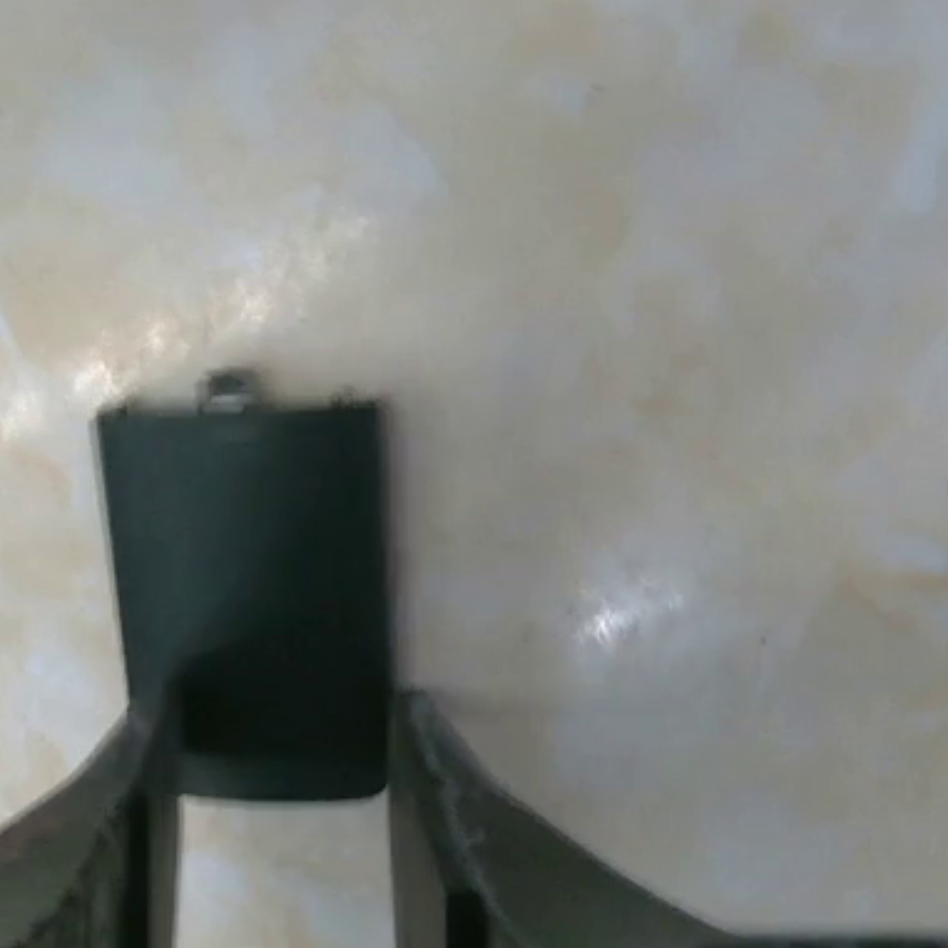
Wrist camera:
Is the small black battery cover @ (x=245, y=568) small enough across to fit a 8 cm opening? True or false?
true
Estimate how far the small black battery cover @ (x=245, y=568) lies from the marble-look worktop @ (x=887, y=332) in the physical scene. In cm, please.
Looks like 9 cm.
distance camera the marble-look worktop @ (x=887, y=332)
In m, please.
It's 0.13 m away.
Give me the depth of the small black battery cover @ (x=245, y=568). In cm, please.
The small black battery cover @ (x=245, y=568) sits about 14 cm away.
